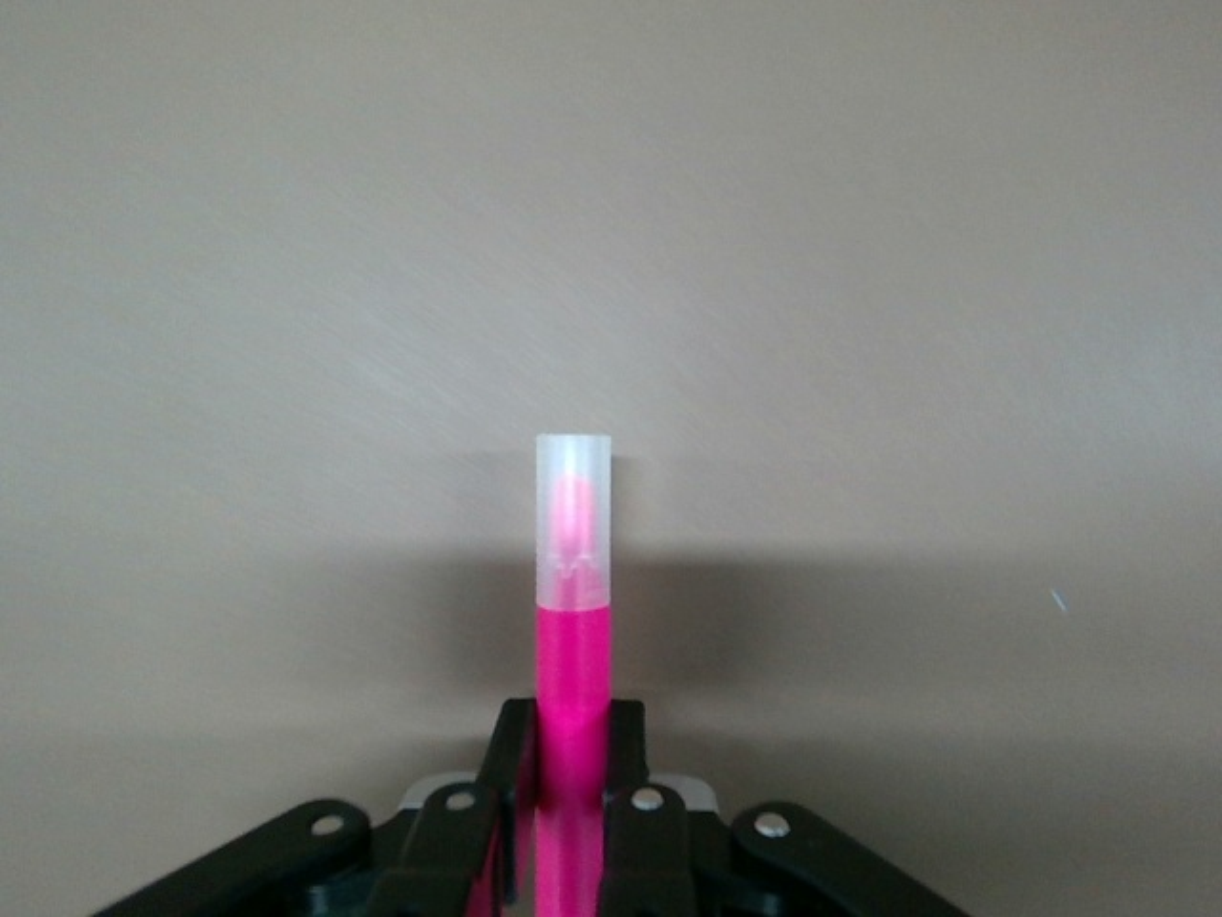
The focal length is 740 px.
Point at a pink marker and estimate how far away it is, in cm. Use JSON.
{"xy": [573, 614], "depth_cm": 14.1}
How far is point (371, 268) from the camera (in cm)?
17.4
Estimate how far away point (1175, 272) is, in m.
0.18
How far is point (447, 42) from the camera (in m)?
0.17
